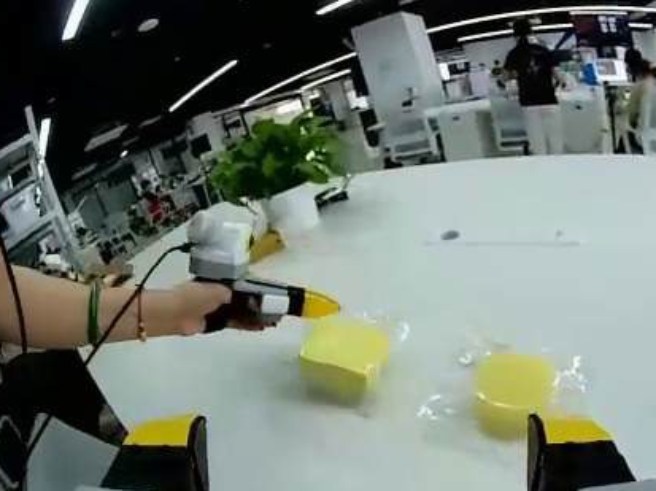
(1) Measure the width of the yellow square silicone block located at 343,351 from the image.
A) 0.07 m B) 0.10 m
Solution: B
(2) Estimate the real-world distance between the yellow round silicone block located at 515,383 and the potted green plant located at 277,167.
A) 0.67 m B) 1.11 m
Solution: A
(3) I need to know which is nearer the camera, the yellow square silicone block located at 343,351 or the potted green plant.
A) the potted green plant B) the yellow square silicone block
Solution: B
